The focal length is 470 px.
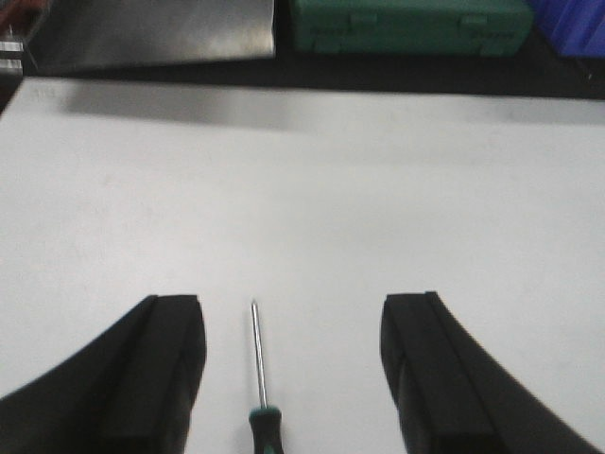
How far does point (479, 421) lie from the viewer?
0.072 meters

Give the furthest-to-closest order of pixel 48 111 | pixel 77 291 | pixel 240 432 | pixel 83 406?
pixel 48 111 → pixel 77 291 → pixel 240 432 → pixel 83 406

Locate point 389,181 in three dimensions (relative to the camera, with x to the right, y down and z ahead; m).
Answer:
(0.118, -0.031, 0.565)

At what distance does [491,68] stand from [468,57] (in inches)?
1.47

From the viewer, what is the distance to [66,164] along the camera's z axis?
0.546m

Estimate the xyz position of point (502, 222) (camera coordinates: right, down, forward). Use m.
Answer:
(0.238, 0.018, 0.533)

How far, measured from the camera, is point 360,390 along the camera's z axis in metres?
0.397

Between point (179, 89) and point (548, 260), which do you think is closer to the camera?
point (548, 260)

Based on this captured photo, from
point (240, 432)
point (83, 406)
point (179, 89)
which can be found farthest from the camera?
point (179, 89)

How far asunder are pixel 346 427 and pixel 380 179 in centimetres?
29.0

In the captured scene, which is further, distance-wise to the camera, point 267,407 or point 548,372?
point 548,372

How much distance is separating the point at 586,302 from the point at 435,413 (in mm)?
486

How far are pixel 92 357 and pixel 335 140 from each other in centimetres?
54.4

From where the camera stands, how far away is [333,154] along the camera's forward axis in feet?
1.934

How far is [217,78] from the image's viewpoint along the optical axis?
0.669 m

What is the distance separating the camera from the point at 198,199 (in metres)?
0.525

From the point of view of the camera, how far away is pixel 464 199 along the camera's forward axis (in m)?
0.554

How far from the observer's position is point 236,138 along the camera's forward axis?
1.957 ft

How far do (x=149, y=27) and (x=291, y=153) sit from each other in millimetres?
269

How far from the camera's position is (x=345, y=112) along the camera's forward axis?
2.130ft

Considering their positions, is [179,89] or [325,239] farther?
[179,89]

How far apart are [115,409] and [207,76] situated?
2.097 ft

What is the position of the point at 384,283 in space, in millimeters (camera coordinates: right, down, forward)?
(92, 77, 470)
